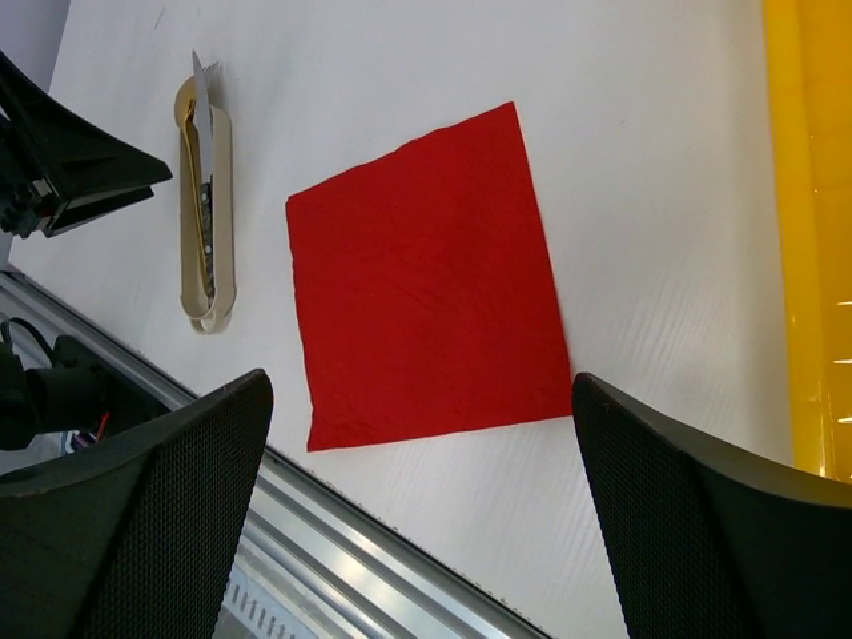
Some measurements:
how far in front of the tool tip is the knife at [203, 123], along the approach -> about 34.2 cm
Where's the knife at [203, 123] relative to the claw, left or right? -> left
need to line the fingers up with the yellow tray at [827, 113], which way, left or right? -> right
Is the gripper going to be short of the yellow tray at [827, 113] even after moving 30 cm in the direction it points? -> nope
